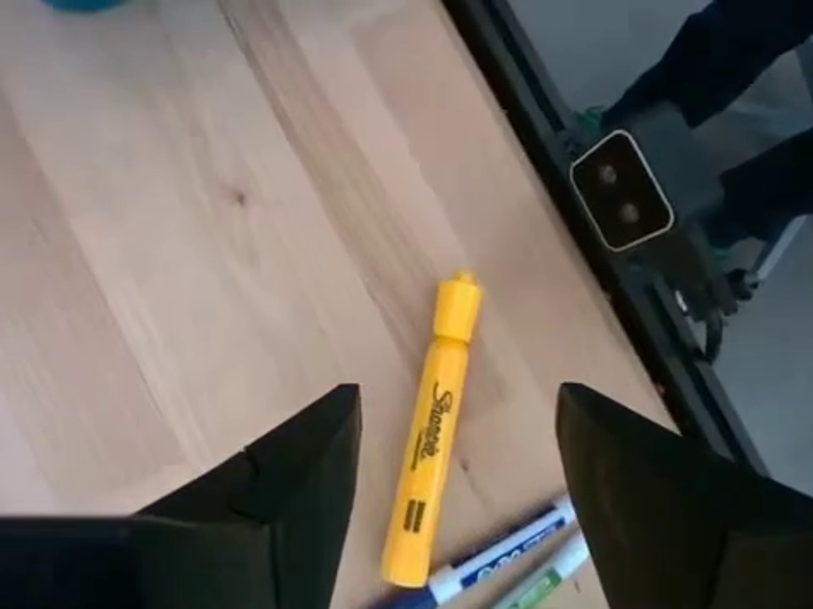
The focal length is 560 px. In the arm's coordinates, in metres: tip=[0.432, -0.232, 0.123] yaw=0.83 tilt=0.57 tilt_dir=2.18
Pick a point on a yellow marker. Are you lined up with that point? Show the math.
Yellow marker: pixel (435, 433)
Going straight down, the gripper lands at: (397, 420)
Error right in the image ≈ 0.013 m
Error up in the image ≈ -0.005 m
Image right, in the arm's axes = (cos(yaw), sin(yaw)) = (cos(0.83), sin(0.83)) = (0.675, 0.738)
Image up, in the arm's axes = (-sin(yaw), cos(yaw)) = (-0.738, 0.675)
Move = error right · image right + error up · image up = 0.013 · (0.675, 0.738) + (-0.005) · (-0.738, 0.675) = (0.012, 0.006) m
Target = tip + move = (0.432, -0.232) + (0.012, 0.006) = (0.444, -0.226) m
Length of the move = √(0.012² + 0.006²) = 0.013 m
Lined up (within 0.02 m)? 0.013 < 0.02, so yes
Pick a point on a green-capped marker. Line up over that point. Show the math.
Green-capped marker: pixel (536, 587)
Going straight down, the gripper lands at: (397, 420)
Error right in the image ≈ 0.057 m
Error up in the image ≈ -0.066 m
Image right, in the arm's axes = (cos(yaw), sin(yaw)) = (cos(0.83), sin(0.83)) = (0.675, 0.738)
Image up, in the arm's axes = (-sin(yaw), cos(yaw)) = (-0.738, 0.675)
Move = error right · image right + error up · image up = 0.057 · (0.675, 0.738) + (-0.066) · (-0.738, 0.675) = (0.087, -0.002) m
Target = tip + move = (0.432, -0.232) + (0.087, -0.002) = (0.519, -0.234) m
Length of the move = √(0.087² + (-0.002)²) = 0.087 m
Lined up to begin with (within 0.02 m)? 0.087 ≥ 0.02, so no
